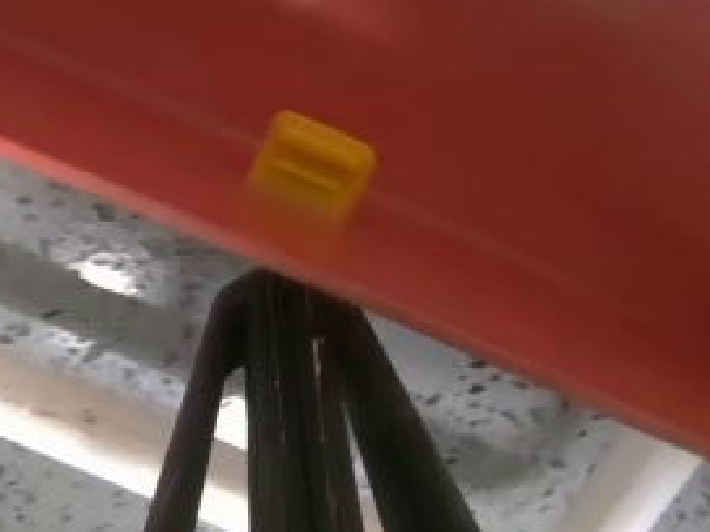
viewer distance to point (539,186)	16.3 cm
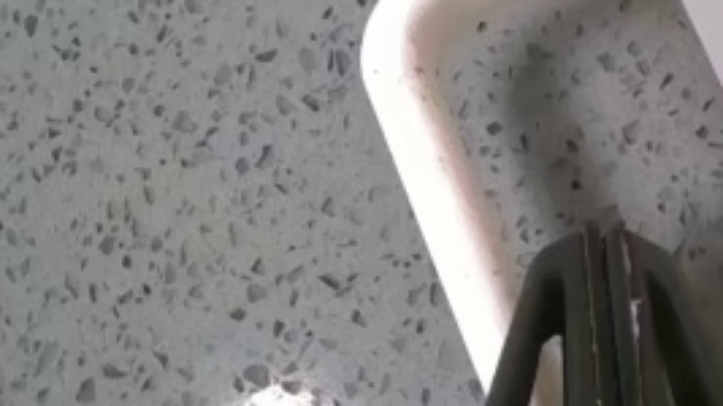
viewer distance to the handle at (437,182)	13.9 cm
